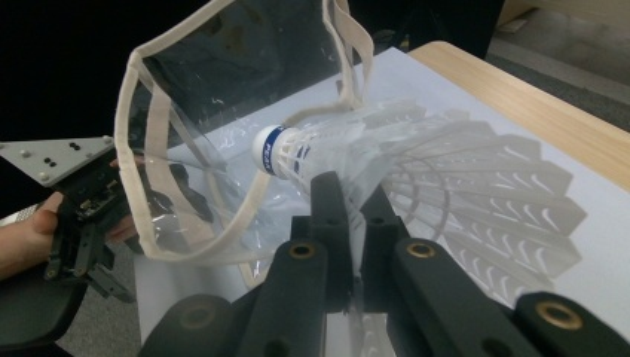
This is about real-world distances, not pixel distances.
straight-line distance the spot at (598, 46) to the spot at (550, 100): 152.5 centimeters.
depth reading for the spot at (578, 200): 32.9 centimeters.
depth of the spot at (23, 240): 32.1 centimeters.
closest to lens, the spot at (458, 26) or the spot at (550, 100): The spot at (550, 100).
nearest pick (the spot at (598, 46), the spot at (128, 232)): The spot at (128, 232).
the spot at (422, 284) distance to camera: 5.9 centimeters.
